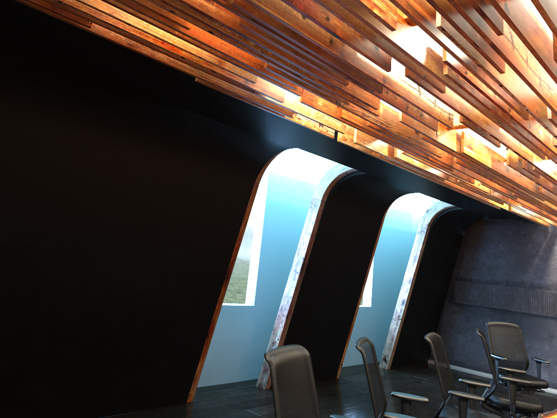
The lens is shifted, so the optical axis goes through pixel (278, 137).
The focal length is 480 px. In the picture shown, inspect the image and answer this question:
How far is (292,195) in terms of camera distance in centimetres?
816

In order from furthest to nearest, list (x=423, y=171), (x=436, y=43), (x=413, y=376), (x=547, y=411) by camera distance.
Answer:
(x=413, y=376)
(x=547, y=411)
(x=423, y=171)
(x=436, y=43)

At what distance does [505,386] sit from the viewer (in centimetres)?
666

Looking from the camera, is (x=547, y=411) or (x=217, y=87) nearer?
(x=217, y=87)

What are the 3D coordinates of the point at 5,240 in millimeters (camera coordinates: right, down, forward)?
(-2302, 872, 4026)

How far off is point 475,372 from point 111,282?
25.9ft

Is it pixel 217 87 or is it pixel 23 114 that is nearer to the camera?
pixel 217 87

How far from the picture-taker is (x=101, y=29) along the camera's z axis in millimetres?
2778

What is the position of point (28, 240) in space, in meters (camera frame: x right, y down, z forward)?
(-2.17, 0.89, 4.15)

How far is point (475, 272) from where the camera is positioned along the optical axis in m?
9.89

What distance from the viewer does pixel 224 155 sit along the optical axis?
5.39 meters

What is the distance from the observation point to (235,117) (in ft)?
15.0

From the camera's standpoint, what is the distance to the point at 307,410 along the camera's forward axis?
3.04m

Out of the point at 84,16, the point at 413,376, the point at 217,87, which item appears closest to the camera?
the point at 84,16

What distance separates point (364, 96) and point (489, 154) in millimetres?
2250

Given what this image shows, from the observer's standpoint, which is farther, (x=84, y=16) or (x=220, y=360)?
(x=220, y=360)

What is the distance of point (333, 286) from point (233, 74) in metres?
5.02

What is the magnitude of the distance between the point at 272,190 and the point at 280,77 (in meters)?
4.82

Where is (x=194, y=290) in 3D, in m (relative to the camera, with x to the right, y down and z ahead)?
(-0.97, 1.76, 5.48)

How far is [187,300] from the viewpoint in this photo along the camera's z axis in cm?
544

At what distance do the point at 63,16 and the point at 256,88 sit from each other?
4.36ft

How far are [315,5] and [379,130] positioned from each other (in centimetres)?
189

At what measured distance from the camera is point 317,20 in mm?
2358
